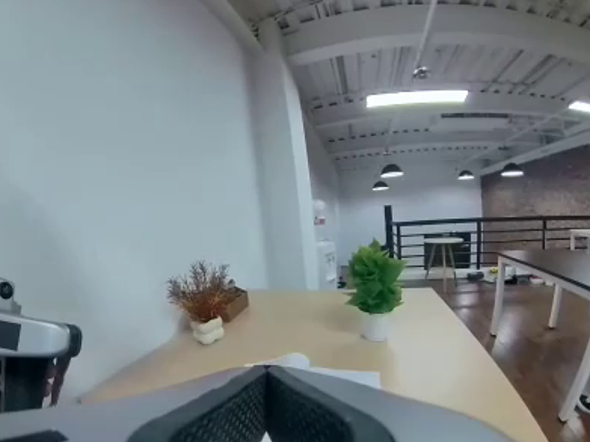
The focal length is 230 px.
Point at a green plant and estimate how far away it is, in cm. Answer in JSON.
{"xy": [373, 272], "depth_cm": 57.4}
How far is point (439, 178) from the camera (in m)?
4.573
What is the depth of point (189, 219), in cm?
93.0
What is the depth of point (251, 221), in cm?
152.8
